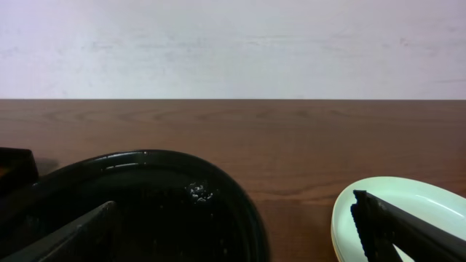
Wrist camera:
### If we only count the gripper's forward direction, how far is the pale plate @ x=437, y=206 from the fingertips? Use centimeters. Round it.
14 centimeters.

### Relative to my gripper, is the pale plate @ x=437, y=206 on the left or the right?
Right.

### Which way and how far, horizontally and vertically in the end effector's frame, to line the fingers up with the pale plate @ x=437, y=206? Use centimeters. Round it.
24 centimeters right, then 13 centimeters down.

